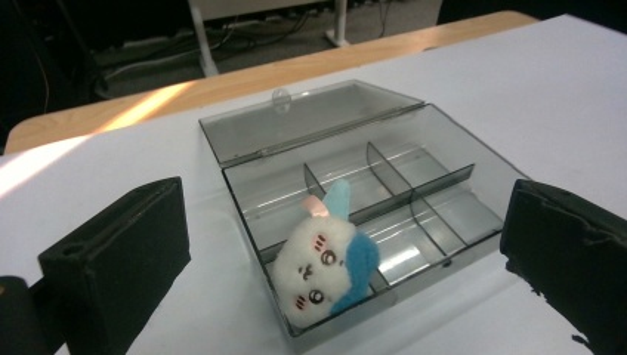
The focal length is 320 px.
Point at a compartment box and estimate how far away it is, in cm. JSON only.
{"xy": [349, 130], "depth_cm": 25.9}
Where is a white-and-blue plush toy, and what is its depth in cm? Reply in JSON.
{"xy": [327, 258], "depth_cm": 17.5}
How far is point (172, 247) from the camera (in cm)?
8.0
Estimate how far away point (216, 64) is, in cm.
173.2
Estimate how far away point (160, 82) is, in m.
1.644
